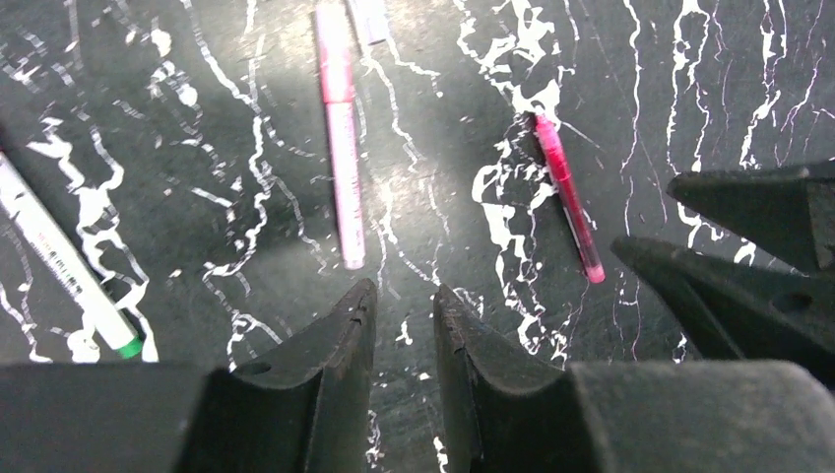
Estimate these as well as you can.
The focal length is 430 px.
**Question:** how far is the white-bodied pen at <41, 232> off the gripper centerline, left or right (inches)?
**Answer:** 5.9 inches to the left

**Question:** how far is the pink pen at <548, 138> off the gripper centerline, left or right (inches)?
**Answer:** 3.0 inches to the right

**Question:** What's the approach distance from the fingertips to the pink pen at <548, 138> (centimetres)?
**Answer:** About 10.5 centimetres

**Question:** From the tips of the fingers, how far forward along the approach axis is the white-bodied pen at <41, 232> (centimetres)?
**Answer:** About 3.2 centimetres

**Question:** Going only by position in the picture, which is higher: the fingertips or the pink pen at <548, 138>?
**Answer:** The pink pen at <548, 138>

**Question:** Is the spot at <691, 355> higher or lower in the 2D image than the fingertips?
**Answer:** Lower

